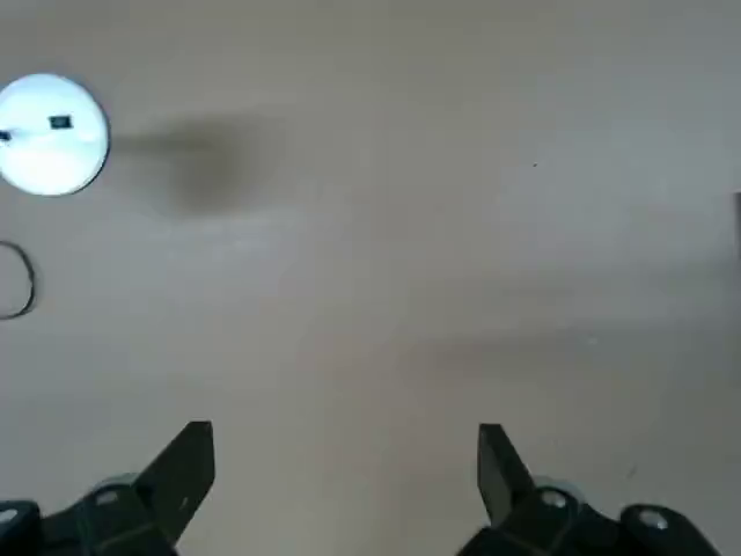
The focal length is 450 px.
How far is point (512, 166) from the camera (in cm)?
53.0
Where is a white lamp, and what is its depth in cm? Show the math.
Position in the image: (54, 139)
Edge pixels: (54, 75), (54, 195)
Span in the image = 195 - 75 = 120 px
Physical span: about 13.6 cm
Distance from the camera = focal length * physical span / span in the image = 450 * 13.6 / 120 = 51.0 cm
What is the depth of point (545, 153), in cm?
52.8
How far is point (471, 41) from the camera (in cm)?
52.1
